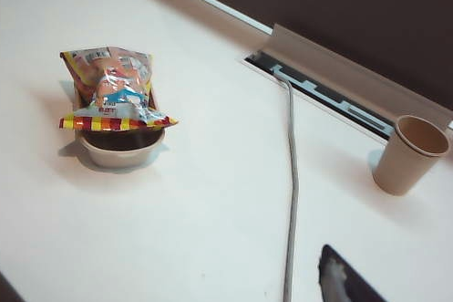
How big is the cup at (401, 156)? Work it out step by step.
True size ~ 11.5 cm
Edges: (376, 182), (433, 124)
Apparent size = sqrt((433 - 376)**2 + (182 - 124)**2) = 81 px
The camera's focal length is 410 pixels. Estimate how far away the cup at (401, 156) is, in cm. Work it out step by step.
Depth = focal length * true size / apparent size = 410 * 11.5 / 81 = 58.2 cm
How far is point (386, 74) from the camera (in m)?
0.793
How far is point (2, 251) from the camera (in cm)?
44.0
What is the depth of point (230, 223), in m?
0.518
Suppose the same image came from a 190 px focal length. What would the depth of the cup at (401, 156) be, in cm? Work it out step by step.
Depth = focal length * true size / apparent size = 190 * 11.5 / 81 = 27.0 cm
